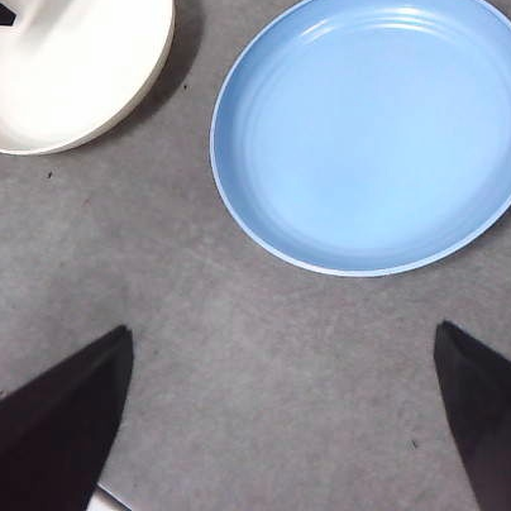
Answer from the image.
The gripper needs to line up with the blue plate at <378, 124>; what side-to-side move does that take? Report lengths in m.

right by 0.060

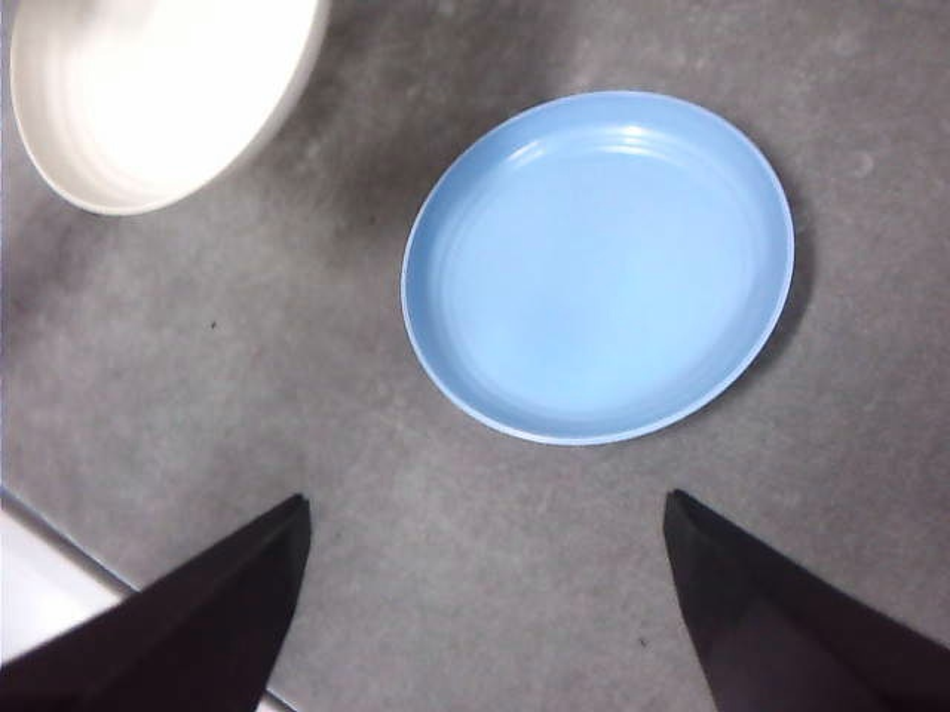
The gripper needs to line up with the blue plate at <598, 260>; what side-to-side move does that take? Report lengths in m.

right by 0.060

